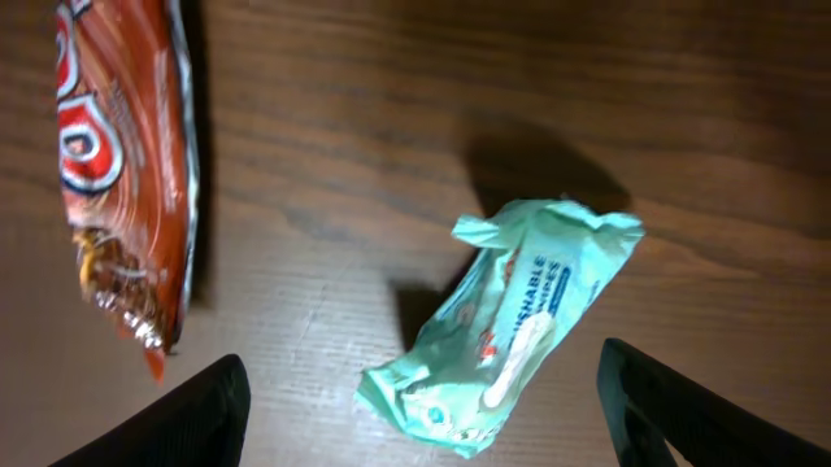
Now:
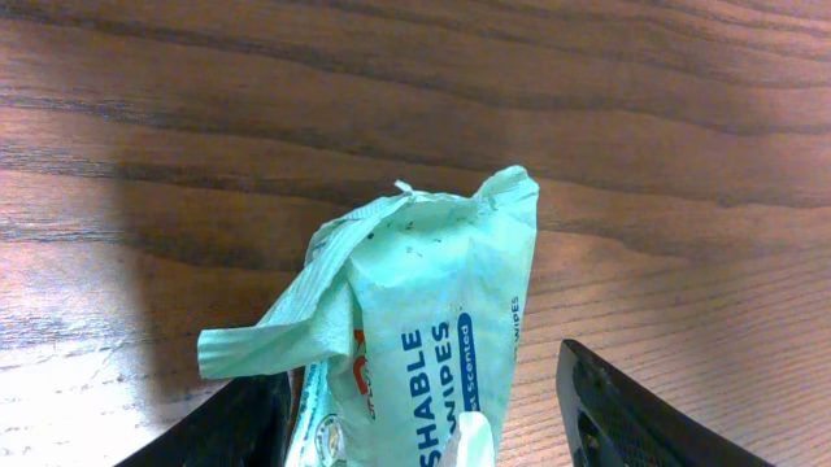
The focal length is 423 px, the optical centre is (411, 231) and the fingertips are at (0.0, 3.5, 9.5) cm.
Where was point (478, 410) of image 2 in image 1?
[552, 317]
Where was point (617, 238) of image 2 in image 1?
[687, 245]
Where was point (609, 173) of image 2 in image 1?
[684, 196]
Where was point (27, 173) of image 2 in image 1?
[345, 161]
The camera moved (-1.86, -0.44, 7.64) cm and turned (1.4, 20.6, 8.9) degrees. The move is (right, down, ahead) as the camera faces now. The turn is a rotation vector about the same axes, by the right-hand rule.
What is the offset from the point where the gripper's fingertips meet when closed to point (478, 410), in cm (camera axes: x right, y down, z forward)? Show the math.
Match in image 1: (552, 317)
Lens distortion: small
Corrected for the turn = (552, 317) rotated by (-1.4, -20.6, -8.9) degrees = (407, 313)
Disparity in y = 313 − 410 = -97 px
Pixels from centre = 313 − 231 = 82 px
Depth = (focal length × move down − pixels from centre × move ahead) / disparity = (423 × (-0.44) − 82 × 7.64) / (-97) = (-186.12 − 626.48) / (-97) = -812.6 / (-97) = 8.4 cm
Right of the camera = (x − centre x) × depth / focal length = (478 − 411) × 8.4 / 423 = 1.3 cm
Down from the camera = (y − centre y) × depth / focal length = (410 − 231) × 8.4 / 423 = 3.6 cm
From the fingertips = (right, down, depth) − fingertips = (1.3, 3.6, 8.4) − (0.0, 3.5, 9.5) = (1.3, 0.1, -1.1) cm
Would the fingertips close on that exact spot? yes
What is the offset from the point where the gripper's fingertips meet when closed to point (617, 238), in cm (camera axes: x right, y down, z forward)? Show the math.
Match in image 1: (687, 245)
Lens distortion: small
Corrected for the turn = (687, 245) rotated by (-1.4, -20.6, -8.9) degrees = (505, 227)
Disparity in x = 505 − 617 = -112 px
Pixels from centre = 505 − 411 = 94 px
Depth = (focal length × move right − pixels from centre × move ahead) / disparity = (423 × (-1.86) − 94 × 7.64) / (-112) = (-786.78 − 718.16) / (-112) = -1504.94 / (-112) = 13.4 cm
Right of the camera = (x − centre x) × depth / focal length = (617 − 411) × 13.4 / 423 = 6.5 cm
Down from the camera = (y − centre y) × depth / focal length = (238 − 231) × 13.4 / 423 = 0.2 cm
From the fingertips = (right, down, depth) − fingertips = (6.5, 0.2, 13.4) − (0.0, 3.5, 9.5) = (6.5, -3.3, 3.9) cm
Would the fingertips close on that exact spot? no
